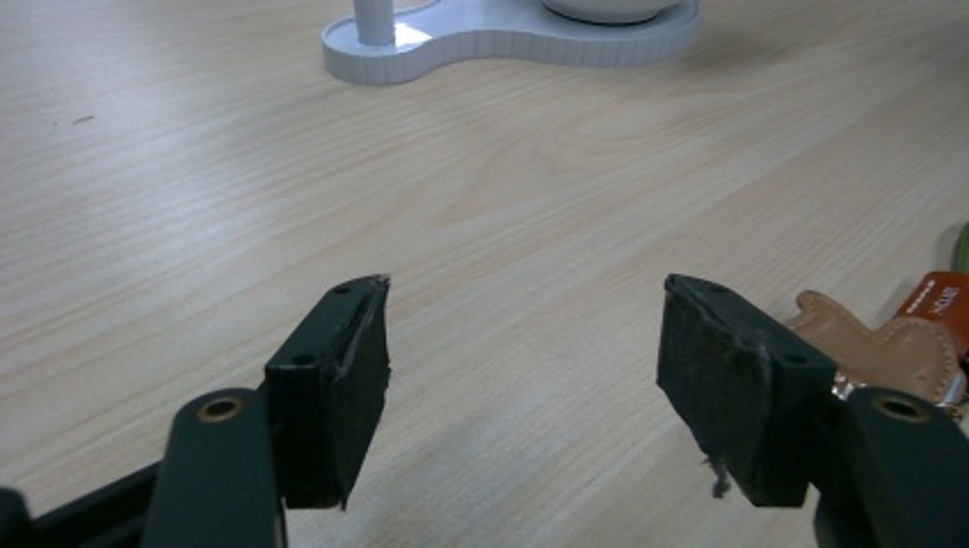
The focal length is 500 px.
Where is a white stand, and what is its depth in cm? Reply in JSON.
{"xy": [449, 30], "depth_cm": 27.2}
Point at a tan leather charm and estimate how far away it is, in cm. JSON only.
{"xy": [899, 357], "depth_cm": 13.5}
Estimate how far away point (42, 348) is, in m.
0.141
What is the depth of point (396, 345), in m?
0.148
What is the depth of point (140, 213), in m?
0.182
